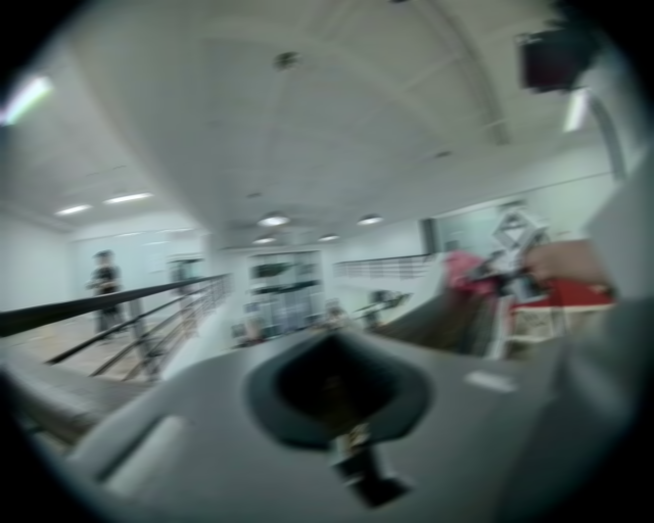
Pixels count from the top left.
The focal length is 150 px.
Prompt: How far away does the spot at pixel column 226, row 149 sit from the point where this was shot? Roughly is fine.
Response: 2.4 metres

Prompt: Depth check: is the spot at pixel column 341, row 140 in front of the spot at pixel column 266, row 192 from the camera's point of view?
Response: Yep

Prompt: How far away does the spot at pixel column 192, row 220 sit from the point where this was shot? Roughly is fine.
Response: 2.3 metres

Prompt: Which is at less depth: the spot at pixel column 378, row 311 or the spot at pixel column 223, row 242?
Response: The spot at pixel column 223, row 242

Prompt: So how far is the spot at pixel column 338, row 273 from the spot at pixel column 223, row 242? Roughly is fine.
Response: 5.9 metres

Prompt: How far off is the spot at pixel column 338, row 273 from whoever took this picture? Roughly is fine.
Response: 8.6 metres

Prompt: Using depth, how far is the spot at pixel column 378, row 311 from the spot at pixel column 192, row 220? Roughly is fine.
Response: 9.1 metres

